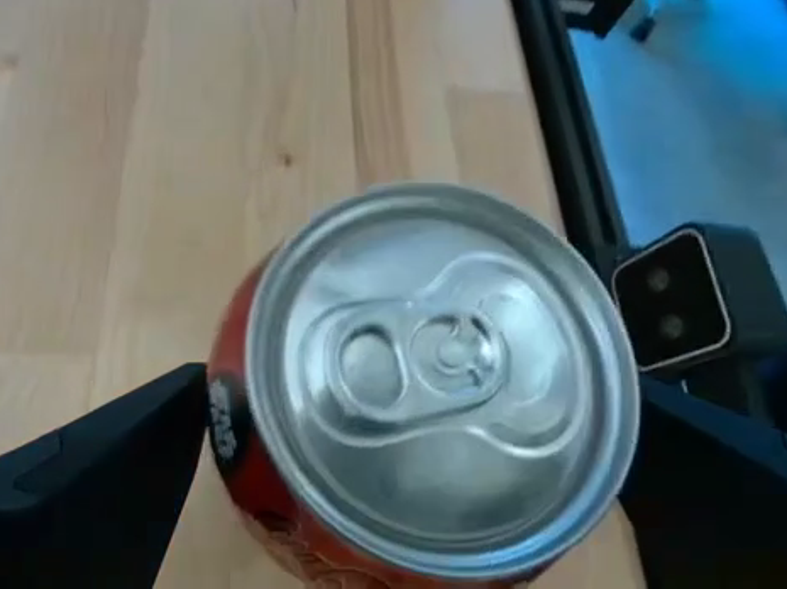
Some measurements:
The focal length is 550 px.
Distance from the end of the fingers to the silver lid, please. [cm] 3.7 centimetres in a straight line.
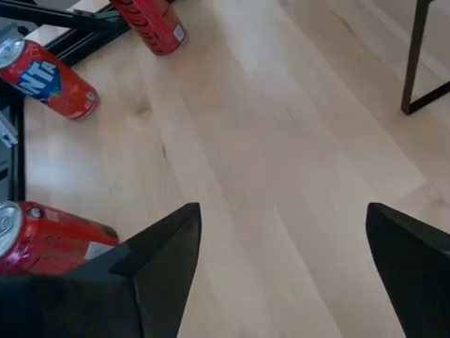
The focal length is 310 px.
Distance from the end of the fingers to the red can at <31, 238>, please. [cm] 25.9 centimetres in a straight line.
